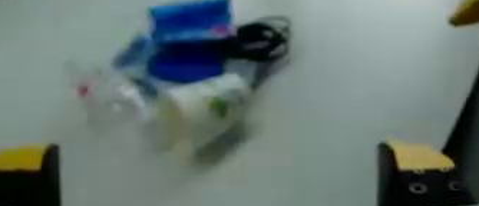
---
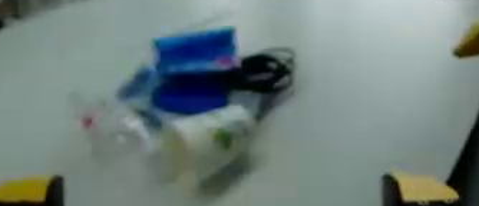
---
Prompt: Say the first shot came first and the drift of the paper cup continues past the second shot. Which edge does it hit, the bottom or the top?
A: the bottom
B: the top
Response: A: the bottom

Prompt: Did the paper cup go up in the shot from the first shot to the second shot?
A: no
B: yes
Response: A: no

